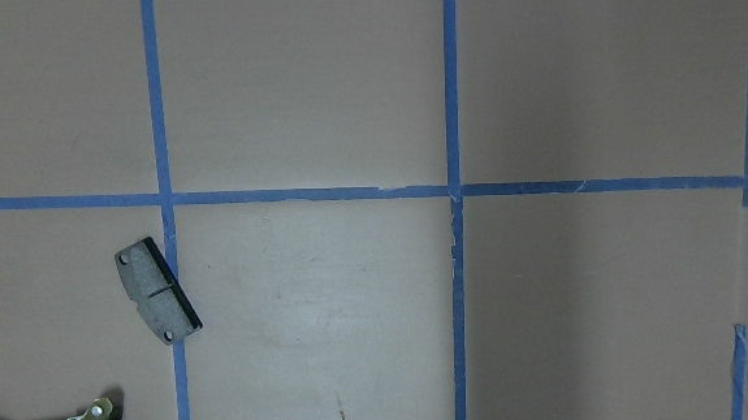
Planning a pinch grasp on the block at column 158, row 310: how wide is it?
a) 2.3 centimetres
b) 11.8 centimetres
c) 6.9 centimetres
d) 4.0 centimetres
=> d
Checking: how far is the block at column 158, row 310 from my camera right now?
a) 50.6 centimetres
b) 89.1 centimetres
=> a
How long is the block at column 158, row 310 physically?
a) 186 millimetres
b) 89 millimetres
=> b
